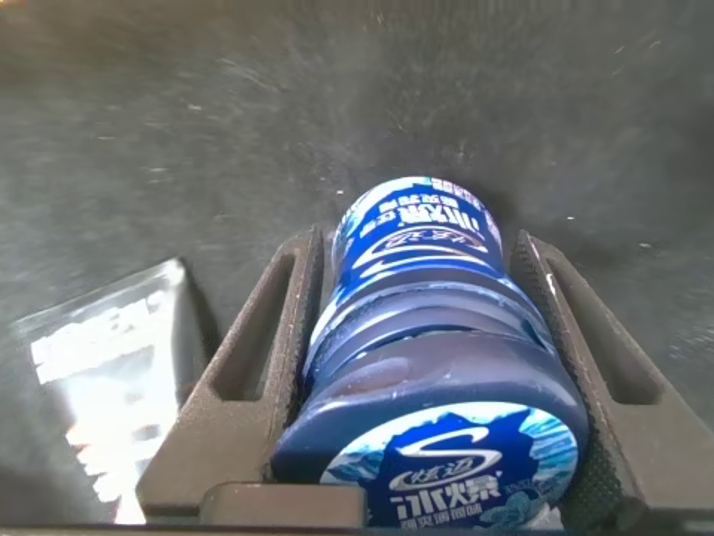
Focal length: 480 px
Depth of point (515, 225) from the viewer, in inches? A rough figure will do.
6
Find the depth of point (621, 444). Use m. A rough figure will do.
0.07
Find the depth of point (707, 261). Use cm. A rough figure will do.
16
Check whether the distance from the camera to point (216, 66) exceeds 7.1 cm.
Yes
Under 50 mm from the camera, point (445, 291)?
No
